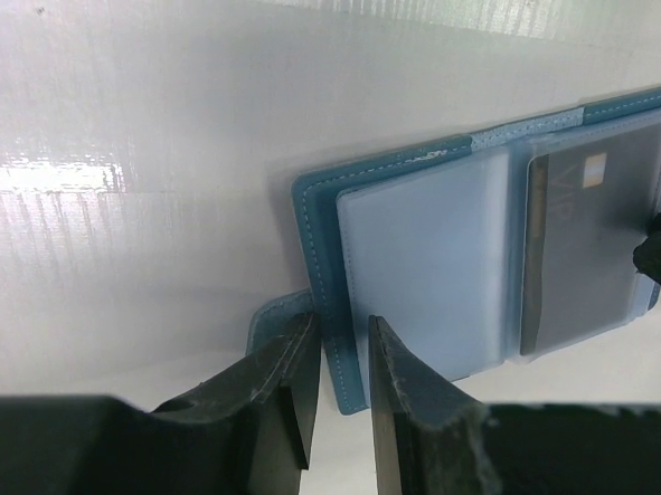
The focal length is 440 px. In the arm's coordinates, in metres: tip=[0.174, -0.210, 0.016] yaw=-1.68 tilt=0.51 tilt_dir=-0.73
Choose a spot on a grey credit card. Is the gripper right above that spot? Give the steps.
Grey credit card: at (591, 190)
Going straight down, the gripper lands at: (341, 318)
Error right in the picture ≈ 0.090 m
Error up in the picture ≈ 0.038 m
Picture right, in the arm's axes = (cos(yaw), sin(yaw)) = (cos(-1.68), sin(-1.68)) = (-0.109, -0.994)
Picture up, in the arm's axes = (-sin(yaw), cos(yaw)) = (0.994, -0.109)
Move = error right × picture right + error up × picture up = 0.090 × (-0.109, -0.994) + 0.038 × (0.994, -0.109) = (0.028, -0.094) m
New position = tip + move = (0.174, -0.210) + (0.028, -0.094) = (0.202, -0.304) m
Length of the move = √(0.028² + (-0.094)²) = 0.098 m
Lined up (within 0.02 m)? 0.098 ≥ 0.02, so no
